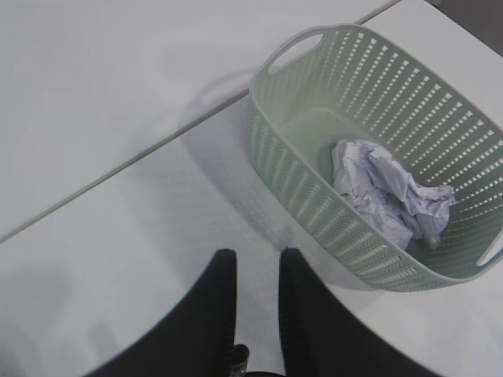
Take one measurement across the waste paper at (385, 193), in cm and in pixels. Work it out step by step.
Actual span ≈ 10.7 cm
Opposite edges: (332, 162), (444, 228)
Span in the image = √((444 - 332)² + (228 - 162)²) = 130 px
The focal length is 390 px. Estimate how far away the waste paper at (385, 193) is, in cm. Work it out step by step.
Depth = focal length · actual span / span in the image = 390 · 10.7 / 130 = 32.1 cm
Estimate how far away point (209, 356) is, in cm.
6.7
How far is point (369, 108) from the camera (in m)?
0.388
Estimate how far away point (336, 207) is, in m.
0.257
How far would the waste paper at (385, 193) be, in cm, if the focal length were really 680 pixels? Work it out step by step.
Depth = focal length · actual span / span in the image = 680 · 10.7 / 130 = 56.0 cm
